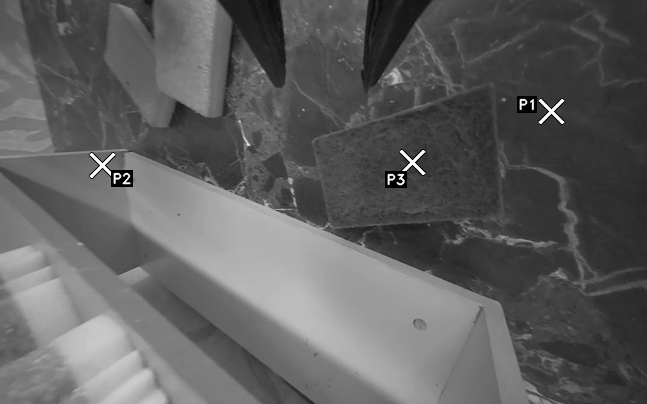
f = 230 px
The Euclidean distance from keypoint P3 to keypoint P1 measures 75 mm.
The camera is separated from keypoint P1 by 125 mm.
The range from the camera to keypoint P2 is 338 mm.
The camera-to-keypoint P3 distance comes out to 150 mm.
